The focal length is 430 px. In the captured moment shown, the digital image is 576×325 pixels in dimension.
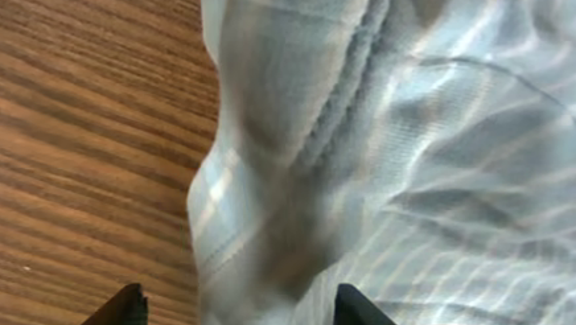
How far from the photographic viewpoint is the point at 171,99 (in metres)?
0.10

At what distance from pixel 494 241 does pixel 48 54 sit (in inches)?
5.37

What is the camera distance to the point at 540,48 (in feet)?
0.33

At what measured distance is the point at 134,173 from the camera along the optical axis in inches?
4.29

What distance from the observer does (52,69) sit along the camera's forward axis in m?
0.09

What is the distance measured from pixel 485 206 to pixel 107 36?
111mm

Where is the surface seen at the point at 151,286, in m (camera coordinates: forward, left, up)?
(0.137, 0.045, -0.041)

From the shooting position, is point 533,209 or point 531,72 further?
point 533,209

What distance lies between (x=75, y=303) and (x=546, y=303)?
0.559ft

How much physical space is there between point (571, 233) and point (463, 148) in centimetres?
5.9

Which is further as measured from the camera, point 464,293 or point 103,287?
point 464,293

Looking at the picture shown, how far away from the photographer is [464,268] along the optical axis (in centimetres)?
15.0

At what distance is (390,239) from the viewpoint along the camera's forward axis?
13.5 centimetres

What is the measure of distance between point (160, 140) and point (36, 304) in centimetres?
8.0

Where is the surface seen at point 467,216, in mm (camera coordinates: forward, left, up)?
(132, -52, -16)

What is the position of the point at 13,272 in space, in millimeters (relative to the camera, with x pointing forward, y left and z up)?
(124, 84, -34)

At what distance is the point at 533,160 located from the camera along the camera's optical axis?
0.12 m

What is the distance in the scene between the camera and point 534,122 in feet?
0.38

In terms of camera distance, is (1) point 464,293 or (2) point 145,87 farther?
(1) point 464,293

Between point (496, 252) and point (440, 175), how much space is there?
0.147 feet

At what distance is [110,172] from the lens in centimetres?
10.7

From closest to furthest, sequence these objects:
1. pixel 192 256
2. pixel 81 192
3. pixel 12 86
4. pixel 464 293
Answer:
pixel 12 86, pixel 81 192, pixel 192 256, pixel 464 293

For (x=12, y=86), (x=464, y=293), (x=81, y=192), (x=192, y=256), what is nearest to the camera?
(x=12, y=86)
